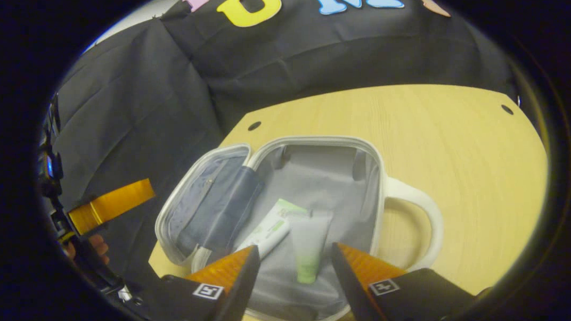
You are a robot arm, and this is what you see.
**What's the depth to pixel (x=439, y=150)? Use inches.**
The depth is 8.4 inches.

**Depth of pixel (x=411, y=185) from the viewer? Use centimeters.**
Maybe 20.3 centimeters.

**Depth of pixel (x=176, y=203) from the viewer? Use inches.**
That's 13.6 inches.

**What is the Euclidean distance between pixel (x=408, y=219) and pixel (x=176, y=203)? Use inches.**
That's roughly 18.6 inches.

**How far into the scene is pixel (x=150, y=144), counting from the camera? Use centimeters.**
Somewhere near 59.1 centimeters.

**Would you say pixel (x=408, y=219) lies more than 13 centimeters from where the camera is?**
Yes.

